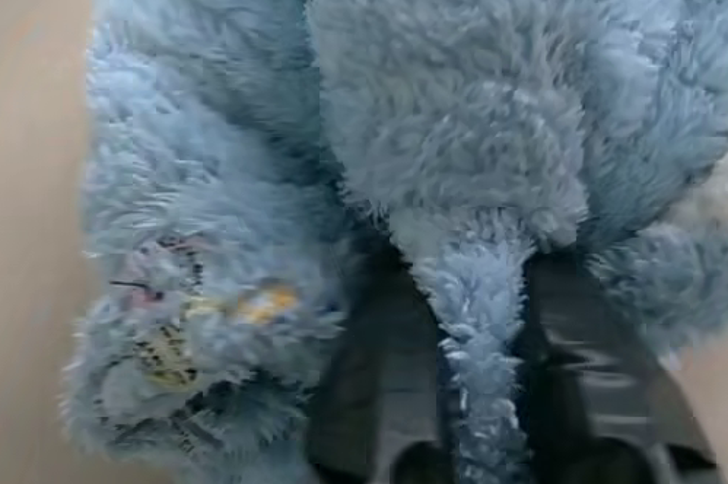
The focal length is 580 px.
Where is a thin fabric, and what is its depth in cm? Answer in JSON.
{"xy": [476, 61], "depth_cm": 6.4}
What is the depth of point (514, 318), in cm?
6.8
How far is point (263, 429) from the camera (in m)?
0.072
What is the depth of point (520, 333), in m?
0.067
